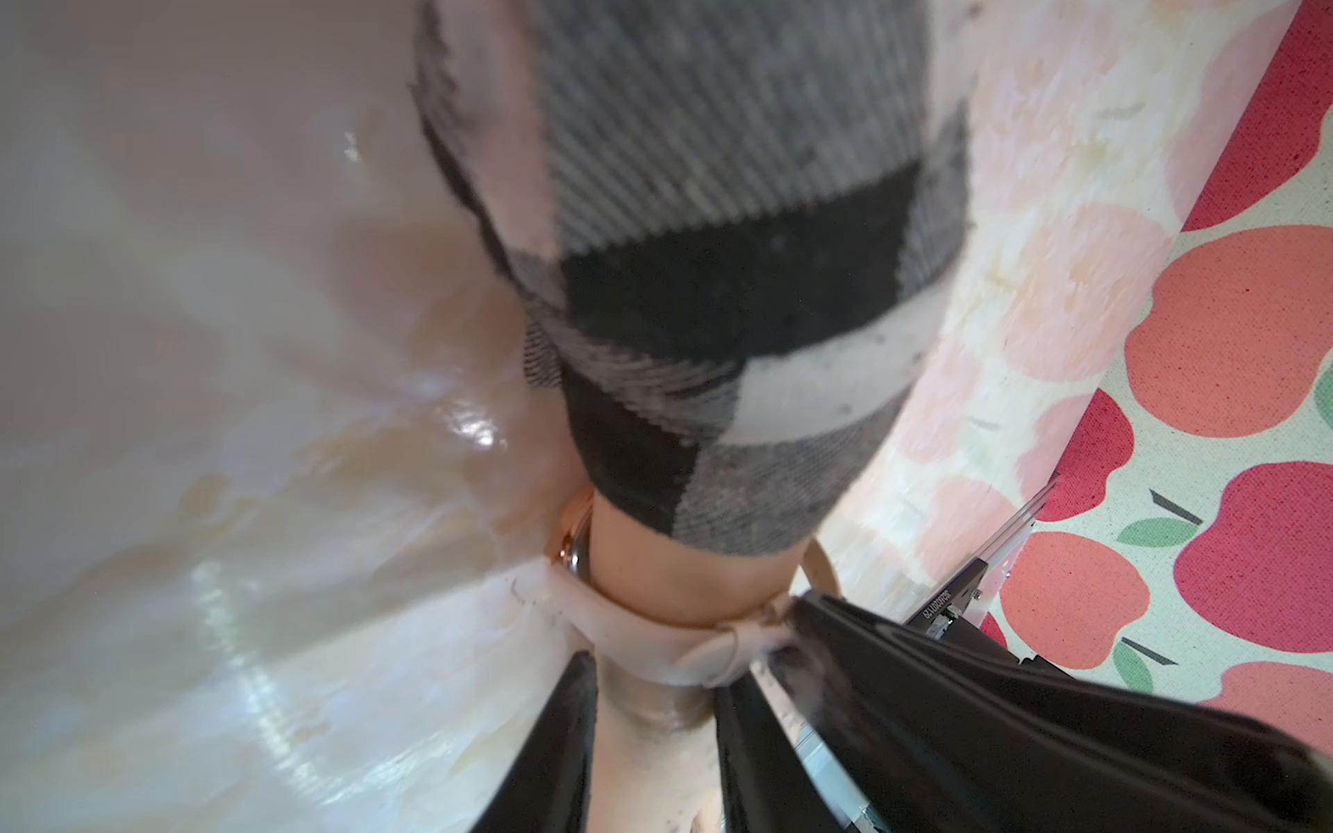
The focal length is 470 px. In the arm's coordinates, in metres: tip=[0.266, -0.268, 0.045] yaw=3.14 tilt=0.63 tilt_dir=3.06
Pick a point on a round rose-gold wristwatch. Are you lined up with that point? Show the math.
Round rose-gold wristwatch: pixel (573, 548)
Where the gripper would land if lowered straight down: (661, 673)
Error right in the picture: about -0.006 m
Error up in the picture: about 0.017 m
Picture right, in the arm's axes = (cos(yaw), sin(yaw)) = (cos(3.14), sin(3.14)) = (-1.000, 0.002)
Picture up, in the arm's axes = (-sin(yaw), cos(yaw)) = (-0.002, -1.000)
Move = error right * picture right + error up * picture up = -0.006 * (-1.000, 0.002) + 0.017 * (-0.002, -1.000) = (0.006, -0.017) m
Target = tip + move = (0.266, -0.268) + (0.006, -0.017) = (0.272, -0.285) m
Length of the move = sqrt(0.006^2 + (-0.017)^2) = 0.018 m
Lined up (within 0.02 m)? 0.018 < 0.02, so yes
